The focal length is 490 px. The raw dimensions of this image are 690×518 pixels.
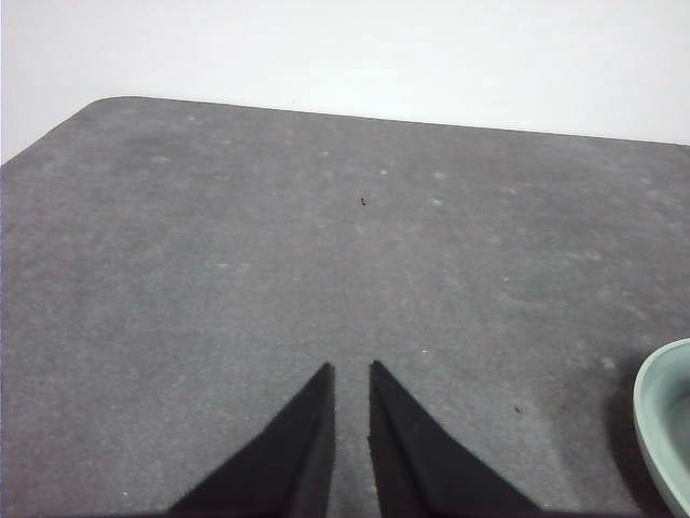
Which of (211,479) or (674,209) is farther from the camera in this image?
(674,209)

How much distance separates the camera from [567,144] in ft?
2.30

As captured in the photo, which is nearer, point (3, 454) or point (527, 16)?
point (3, 454)

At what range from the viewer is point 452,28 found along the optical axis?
2.133 feet

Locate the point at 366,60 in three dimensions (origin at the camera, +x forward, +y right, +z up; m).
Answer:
(0.669, 0.017, 0.270)

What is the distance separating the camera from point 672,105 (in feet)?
2.38

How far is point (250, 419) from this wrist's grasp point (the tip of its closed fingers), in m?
0.15

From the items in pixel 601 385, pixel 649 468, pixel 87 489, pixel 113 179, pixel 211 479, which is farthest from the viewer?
pixel 113 179

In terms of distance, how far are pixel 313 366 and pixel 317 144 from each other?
1.235 ft

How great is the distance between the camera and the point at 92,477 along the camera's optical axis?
0.22 meters

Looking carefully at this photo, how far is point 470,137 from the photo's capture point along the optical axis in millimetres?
686

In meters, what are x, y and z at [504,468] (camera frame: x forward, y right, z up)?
(0.243, 0.074, -0.103)

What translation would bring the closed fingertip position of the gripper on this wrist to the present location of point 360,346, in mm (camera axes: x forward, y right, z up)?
(182, 4, -25)

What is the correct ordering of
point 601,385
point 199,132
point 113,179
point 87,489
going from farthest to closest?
point 199,132 > point 113,179 > point 601,385 > point 87,489

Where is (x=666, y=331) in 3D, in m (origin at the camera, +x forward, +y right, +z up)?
(0.351, 0.224, -0.052)

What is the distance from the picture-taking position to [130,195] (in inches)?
17.32

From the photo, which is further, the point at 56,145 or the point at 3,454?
the point at 56,145

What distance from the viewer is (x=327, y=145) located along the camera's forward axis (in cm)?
60.2

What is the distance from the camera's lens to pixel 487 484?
72 mm

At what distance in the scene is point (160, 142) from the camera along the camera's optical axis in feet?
1.80

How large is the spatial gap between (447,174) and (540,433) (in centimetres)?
35.6

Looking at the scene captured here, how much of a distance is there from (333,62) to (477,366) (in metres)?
0.51

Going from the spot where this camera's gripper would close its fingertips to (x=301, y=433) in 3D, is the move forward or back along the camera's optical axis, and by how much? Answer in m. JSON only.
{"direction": "back", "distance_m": 0.036}

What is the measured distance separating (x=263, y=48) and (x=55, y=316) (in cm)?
47.7

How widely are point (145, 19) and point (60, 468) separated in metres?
0.58

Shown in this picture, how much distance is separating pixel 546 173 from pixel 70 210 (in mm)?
509

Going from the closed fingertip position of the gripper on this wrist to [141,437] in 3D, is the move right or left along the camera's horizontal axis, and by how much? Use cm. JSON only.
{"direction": "left", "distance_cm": 10.3}
